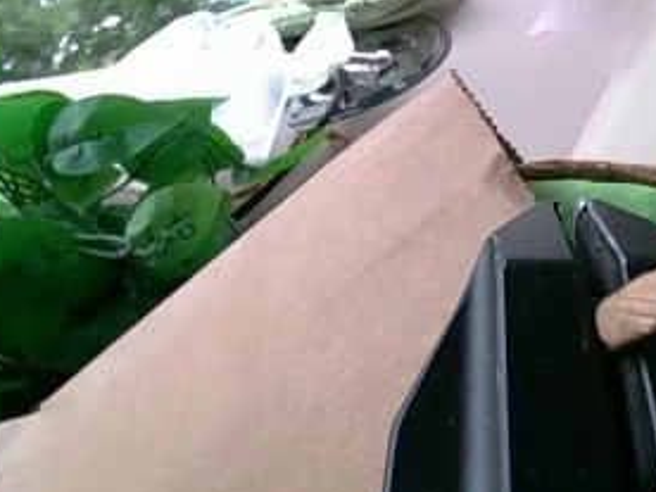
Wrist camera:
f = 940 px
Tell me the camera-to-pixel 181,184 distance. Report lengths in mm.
433 mm.
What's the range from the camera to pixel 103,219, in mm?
438 mm.
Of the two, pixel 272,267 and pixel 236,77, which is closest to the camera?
Pixel 272,267.
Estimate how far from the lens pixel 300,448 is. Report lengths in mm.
137 mm.
